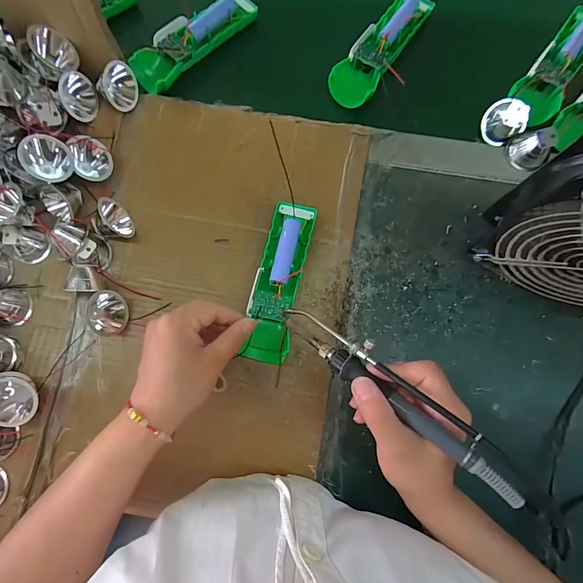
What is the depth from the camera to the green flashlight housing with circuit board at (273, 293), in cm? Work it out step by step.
Edges: (292, 203), (260, 361)
Real size across the view: about 15.6 cm
Size in pixels = sqrt((292 - 260)^2 + (361 - 203)^2) = 161 px
Focal length: about 340 px
Distance from the camera = focal length * real size / size in pixels = 340 * 15.6 / 161 = 32.9 cm
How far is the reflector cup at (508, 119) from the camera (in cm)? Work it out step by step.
Edges: (480, 121), (528, 121)
Real size across the view: about 5.1 cm
Size in pixels = 528 - 480 = 48 px
Distance from the camera = focal length * real size / size in pixels = 340 * 5.1 / 48 = 36.1 cm
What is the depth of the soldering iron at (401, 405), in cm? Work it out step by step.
Edges: (286, 313), (519, 490)
Real size across the view: about 21.3 cm
Size in pixels = sqrt((519 - 286)^2 + (490 - 313)^2) = 293 px
Distance from the camera = focal length * real size / size in pixels = 340 * 21.3 / 293 = 24.7 cm
